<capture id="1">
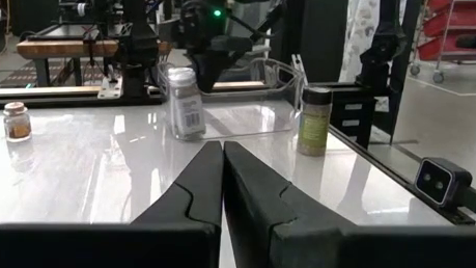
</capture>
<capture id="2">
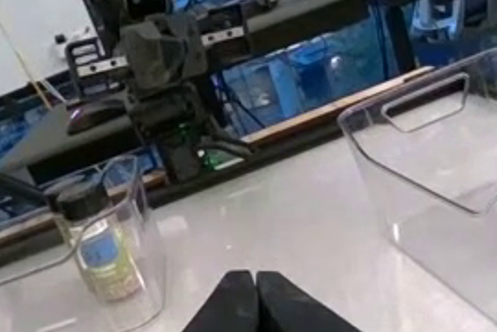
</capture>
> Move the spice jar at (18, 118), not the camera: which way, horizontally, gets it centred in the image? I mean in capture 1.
Right.
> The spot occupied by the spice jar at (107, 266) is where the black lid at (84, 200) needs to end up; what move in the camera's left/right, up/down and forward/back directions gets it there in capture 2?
21 millimeters to the right / 60 millimeters down / 6 millimeters forward.
